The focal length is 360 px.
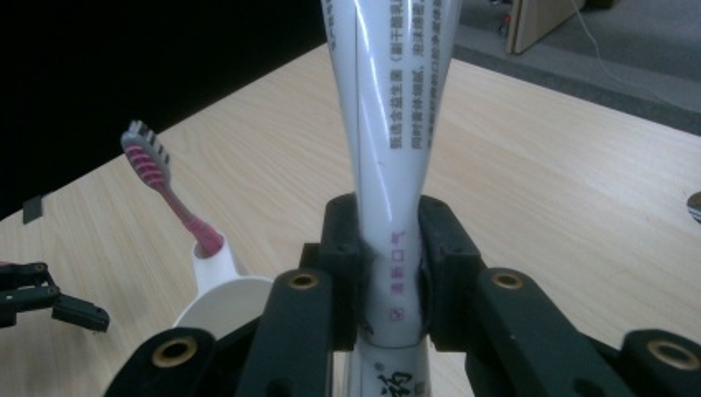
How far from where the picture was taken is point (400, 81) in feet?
0.249

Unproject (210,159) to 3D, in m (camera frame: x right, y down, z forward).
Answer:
(-0.171, -0.047, 0.441)

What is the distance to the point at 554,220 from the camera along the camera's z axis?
0.306 metres

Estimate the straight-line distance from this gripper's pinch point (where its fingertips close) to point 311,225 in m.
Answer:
0.239

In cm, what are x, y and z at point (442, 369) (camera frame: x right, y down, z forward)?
(6.3, 11.7, 24.4)

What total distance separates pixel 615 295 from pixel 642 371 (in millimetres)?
256

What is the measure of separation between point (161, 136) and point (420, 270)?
50.9 cm

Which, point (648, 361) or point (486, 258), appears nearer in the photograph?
point (648, 361)

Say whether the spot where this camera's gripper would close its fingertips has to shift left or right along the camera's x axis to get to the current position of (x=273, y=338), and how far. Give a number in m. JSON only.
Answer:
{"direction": "left", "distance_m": 0.021}

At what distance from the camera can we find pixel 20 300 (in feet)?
0.817

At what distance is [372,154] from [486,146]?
0.333m

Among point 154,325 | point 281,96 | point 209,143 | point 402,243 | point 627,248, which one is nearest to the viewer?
point 402,243

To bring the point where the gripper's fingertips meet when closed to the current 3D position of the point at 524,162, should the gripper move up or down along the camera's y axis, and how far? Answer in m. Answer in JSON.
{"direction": "up", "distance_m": 0.042}

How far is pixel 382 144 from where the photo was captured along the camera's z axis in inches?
3.14

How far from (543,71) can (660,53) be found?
470 millimetres

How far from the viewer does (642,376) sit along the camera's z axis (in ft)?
0.174

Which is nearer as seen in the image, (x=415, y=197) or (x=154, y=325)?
(x=415, y=197)

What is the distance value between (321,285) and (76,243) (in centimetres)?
42.9

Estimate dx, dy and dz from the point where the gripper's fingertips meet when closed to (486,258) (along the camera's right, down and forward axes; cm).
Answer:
(10.3, 4.3, 18.0)

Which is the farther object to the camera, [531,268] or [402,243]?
[531,268]

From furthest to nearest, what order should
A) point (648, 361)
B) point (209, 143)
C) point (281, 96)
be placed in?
point (281, 96) > point (209, 143) > point (648, 361)

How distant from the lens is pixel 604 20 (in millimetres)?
1747

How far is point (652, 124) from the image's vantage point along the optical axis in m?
0.360

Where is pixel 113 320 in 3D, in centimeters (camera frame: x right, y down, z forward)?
(-20.8, 10.7, 31.3)

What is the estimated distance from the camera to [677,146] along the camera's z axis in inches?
13.30

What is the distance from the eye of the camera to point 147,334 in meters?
0.297

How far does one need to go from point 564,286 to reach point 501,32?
1.925 m
